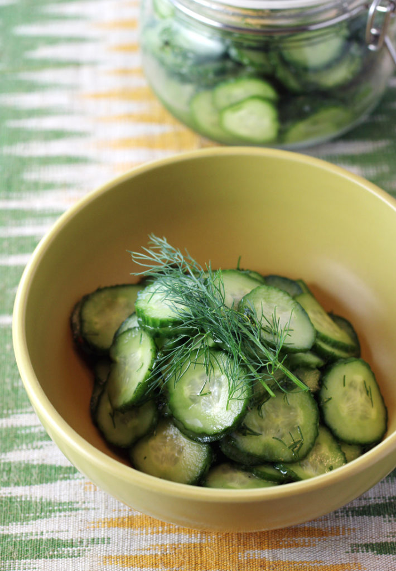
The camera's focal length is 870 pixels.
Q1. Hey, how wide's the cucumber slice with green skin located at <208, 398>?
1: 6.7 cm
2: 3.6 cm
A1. 2

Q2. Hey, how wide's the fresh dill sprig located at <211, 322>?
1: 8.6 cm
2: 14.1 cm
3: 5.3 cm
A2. 3

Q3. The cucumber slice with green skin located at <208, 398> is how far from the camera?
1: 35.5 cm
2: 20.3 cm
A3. 1

